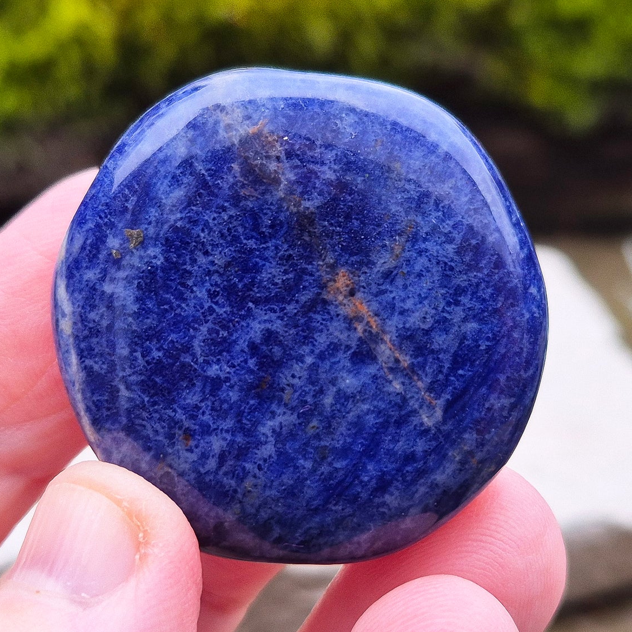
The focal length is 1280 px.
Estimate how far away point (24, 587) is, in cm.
11.6
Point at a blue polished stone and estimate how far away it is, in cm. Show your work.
Position in the image: (303, 314)
Edges: (148, 112), (455, 509)
Span in the image = sqrt((455 - 148)^2 + (509 - 112)^2) = 502 px
Real span ≈ 4.7 cm
Depth = focal length * real span / span in the image = 1280 * 4.7 / 502 = 12.0 cm
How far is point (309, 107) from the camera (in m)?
0.120
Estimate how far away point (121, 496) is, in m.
0.117
